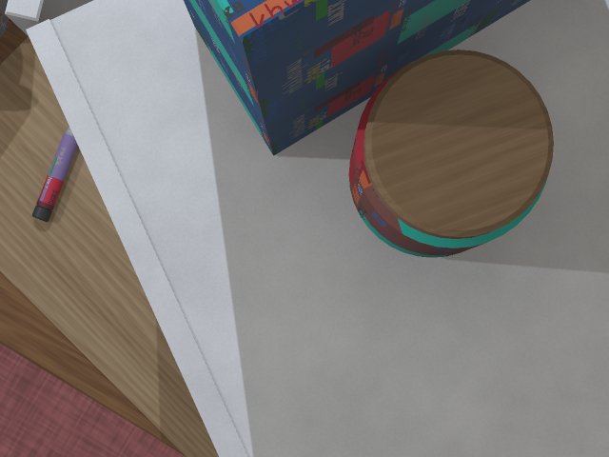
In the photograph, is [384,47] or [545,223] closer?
[384,47]

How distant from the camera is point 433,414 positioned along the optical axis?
496 mm

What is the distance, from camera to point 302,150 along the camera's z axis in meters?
0.503

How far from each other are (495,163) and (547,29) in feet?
0.417

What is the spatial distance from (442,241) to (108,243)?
0.567 meters

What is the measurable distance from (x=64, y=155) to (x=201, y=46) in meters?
0.456

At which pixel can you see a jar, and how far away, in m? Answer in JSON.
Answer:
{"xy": [450, 153], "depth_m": 0.399}

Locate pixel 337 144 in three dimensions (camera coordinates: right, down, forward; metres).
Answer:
(0.013, -0.034, 0.503)

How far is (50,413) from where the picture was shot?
1632 millimetres

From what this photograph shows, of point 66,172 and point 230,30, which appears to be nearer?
point 230,30

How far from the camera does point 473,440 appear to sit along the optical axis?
0.495 metres

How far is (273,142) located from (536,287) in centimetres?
12.1

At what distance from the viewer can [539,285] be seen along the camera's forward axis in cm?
49.9

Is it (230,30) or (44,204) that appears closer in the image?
(230,30)

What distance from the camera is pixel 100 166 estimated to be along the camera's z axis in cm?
50.3

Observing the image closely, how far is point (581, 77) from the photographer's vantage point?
1.653ft

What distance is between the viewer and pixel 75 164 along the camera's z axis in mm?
953

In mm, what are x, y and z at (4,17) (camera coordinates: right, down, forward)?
(-225, -158, 943)
